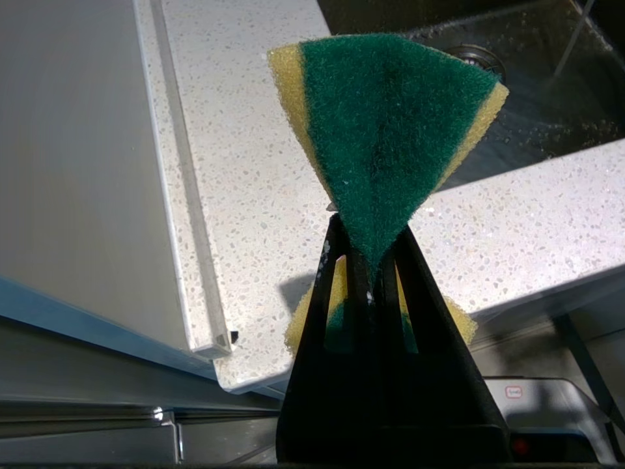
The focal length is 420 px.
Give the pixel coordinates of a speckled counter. [237, 162]
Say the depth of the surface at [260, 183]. about 33.9cm
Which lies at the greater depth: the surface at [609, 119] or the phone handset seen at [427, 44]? not in this picture
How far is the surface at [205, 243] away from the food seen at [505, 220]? not in frame
